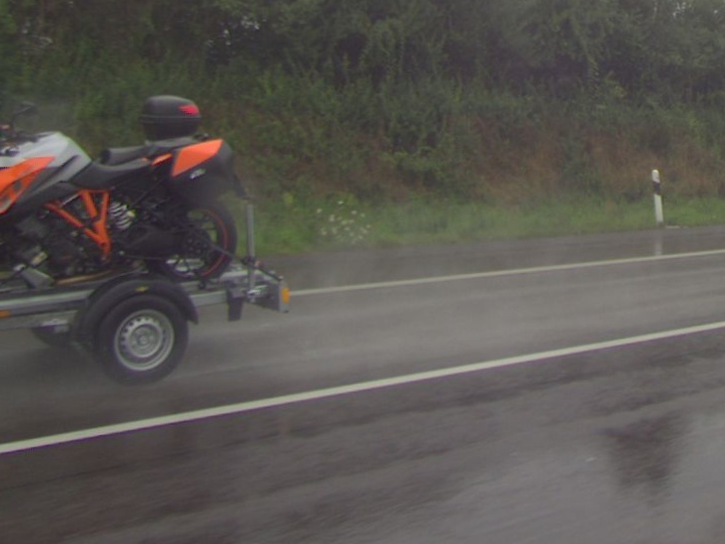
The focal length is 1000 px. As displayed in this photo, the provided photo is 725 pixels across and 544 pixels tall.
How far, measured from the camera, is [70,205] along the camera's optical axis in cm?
668

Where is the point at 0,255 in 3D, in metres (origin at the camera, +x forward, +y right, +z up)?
(7.44, -2.44, 0.14)

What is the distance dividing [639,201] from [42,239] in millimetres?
17372

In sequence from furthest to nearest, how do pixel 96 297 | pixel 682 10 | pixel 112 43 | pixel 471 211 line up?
pixel 682 10 → pixel 112 43 → pixel 471 211 → pixel 96 297

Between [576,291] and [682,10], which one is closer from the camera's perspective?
[576,291]

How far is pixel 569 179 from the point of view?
72.1 ft

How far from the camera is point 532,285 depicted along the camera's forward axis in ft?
28.9

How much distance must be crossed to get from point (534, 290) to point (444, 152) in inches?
454

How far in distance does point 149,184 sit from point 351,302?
280 cm

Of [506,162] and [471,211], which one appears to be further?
[506,162]

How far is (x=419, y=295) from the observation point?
9381 mm

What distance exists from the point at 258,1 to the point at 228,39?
1.56 meters

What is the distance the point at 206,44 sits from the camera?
66.1 feet

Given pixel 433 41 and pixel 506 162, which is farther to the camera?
pixel 433 41

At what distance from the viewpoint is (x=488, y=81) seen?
2511 centimetres

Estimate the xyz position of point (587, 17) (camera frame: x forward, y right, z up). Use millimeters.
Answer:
(25163, 5847, 6349)

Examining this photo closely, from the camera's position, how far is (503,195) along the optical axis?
20.6 metres

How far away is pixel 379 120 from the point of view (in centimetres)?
2097

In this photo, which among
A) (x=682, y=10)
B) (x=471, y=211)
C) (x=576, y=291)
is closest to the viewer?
(x=576, y=291)

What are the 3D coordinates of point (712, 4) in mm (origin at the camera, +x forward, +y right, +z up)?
(29453, 10889, 7995)

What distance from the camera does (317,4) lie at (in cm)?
2139

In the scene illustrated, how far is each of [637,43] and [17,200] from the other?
22524mm

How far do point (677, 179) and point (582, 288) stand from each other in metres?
14.8
